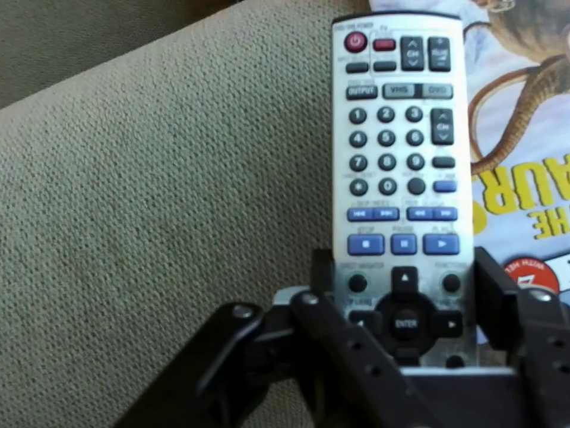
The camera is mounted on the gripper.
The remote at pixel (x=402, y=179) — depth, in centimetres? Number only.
15.4
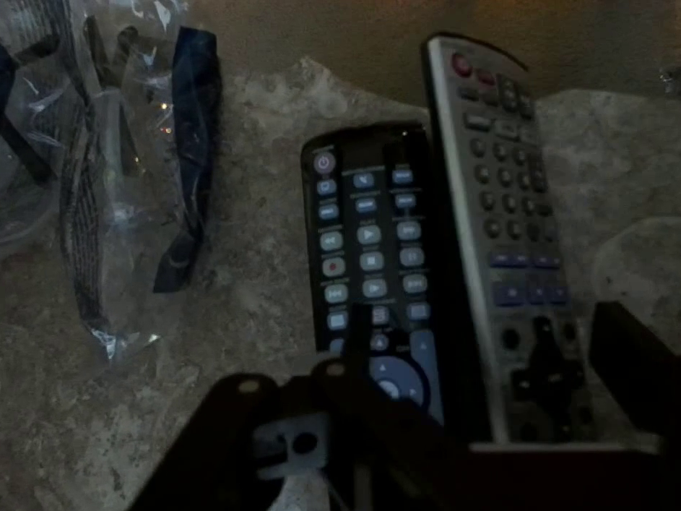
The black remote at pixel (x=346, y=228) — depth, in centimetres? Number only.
19.1
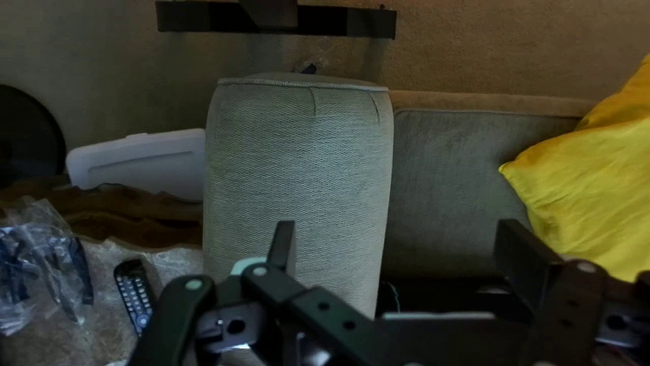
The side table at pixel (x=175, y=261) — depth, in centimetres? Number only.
65.1
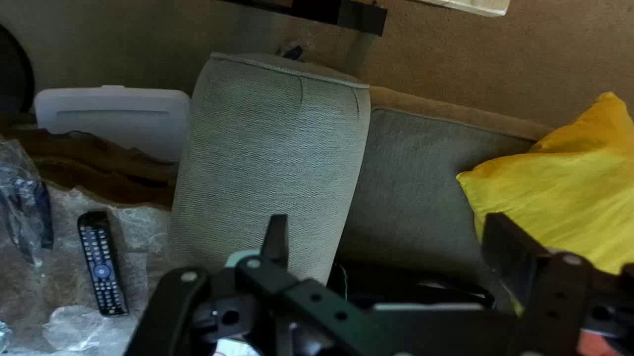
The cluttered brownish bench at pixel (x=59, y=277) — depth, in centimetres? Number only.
67.4
